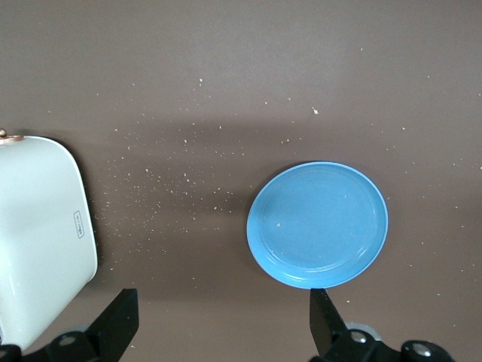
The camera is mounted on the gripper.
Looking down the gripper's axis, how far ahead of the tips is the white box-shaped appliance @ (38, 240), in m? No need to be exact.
Approximately 0.15 m

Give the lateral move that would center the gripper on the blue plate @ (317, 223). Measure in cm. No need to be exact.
Right 12 cm

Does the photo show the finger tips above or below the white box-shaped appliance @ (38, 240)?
Below

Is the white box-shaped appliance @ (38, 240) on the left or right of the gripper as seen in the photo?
Left

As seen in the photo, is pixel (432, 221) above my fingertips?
Yes

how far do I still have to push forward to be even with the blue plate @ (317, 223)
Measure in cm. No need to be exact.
Approximately 26 cm

